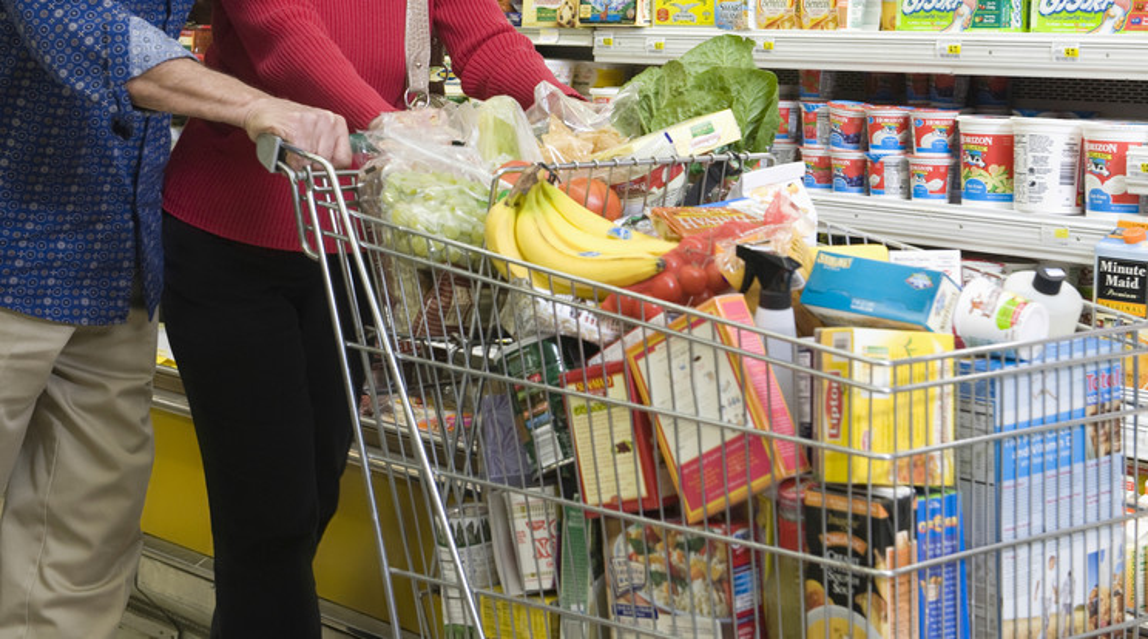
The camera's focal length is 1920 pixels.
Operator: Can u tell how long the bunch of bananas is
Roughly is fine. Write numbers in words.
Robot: Twenty centimetres
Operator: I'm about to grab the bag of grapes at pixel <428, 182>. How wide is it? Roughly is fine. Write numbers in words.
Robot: Eighteen centimetres
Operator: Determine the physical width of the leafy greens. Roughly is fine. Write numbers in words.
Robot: Sixteen centimetres
